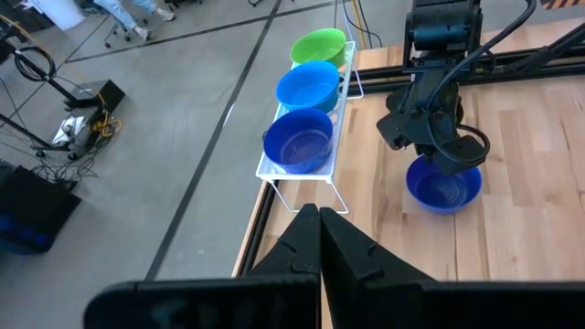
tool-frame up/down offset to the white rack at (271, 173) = Down 12.4 centimeters
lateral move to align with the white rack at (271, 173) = Left 5.2 centimeters
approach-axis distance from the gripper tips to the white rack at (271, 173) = 37.0 centimeters
